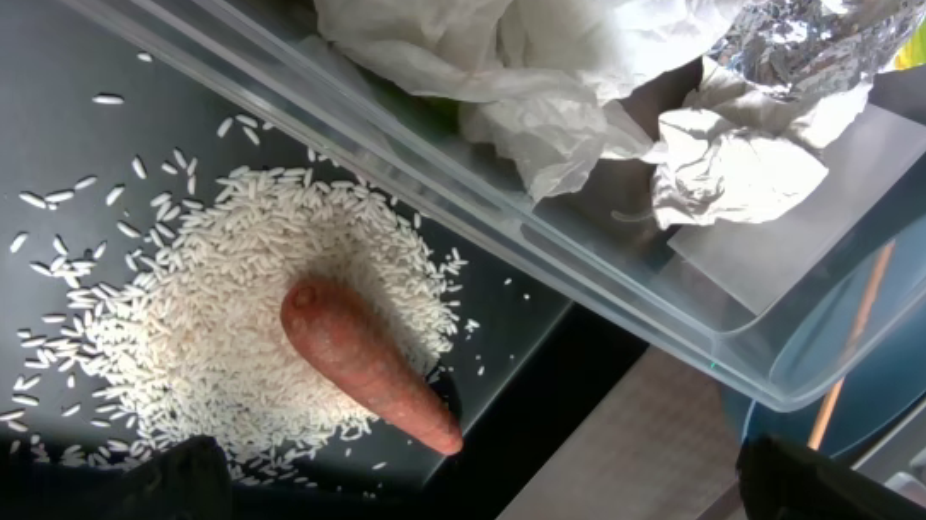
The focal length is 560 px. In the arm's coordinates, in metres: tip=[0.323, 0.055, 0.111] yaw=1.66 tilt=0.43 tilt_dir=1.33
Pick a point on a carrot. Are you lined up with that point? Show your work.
Carrot: pixel (336, 335)
Going straight down, the gripper lands at: (337, 186)
Gap right in the picture ≈ -0.011 m
Gap up in the picture ≈ -0.038 m
Picture right, in the arm's axes = (cos(yaw), sin(yaw)) = (cos(1.66), sin(1.66)) = (-0.089, 0.996)
Picture up, in the arm's axes = (-sin(yaw), cos(yaw)) = (-0.996, -0.089)
Move = gap right × picture right + gap up × picture up = -0.011 × (-0.089, 0.996) + (-0.038) × (-0.996, -0.089) = (0.039, -0.008) m
Goal = tip + move = (0.323, 0.055) + (0.039, -0.008) = (0.362, 0.047) m
Distance to move = √(0.039² + (-0.008)²) = 0.040 m
Lined up (within 0.02 m)? 0.040 ≥ 0.02, so no
